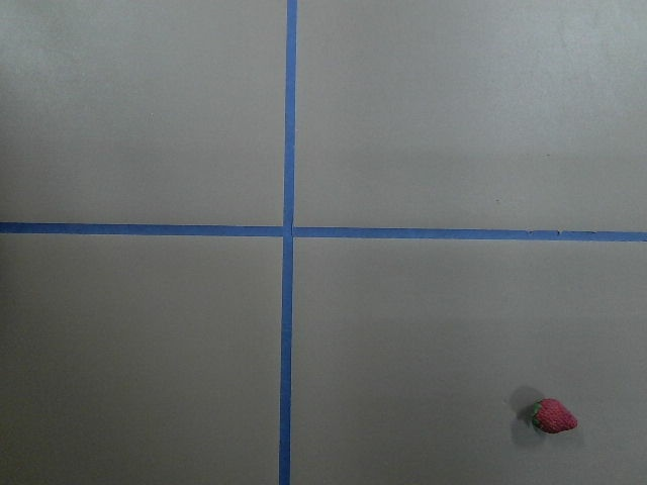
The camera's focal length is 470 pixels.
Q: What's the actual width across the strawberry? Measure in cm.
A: About 3.4 cm
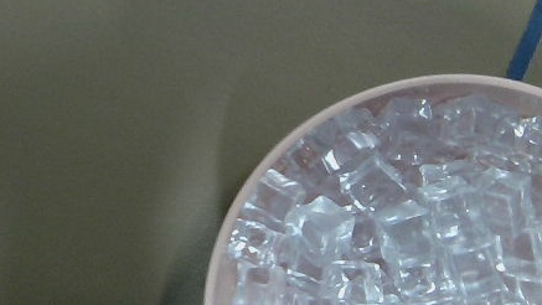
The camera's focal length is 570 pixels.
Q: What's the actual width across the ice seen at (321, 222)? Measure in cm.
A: About 3.2 cm
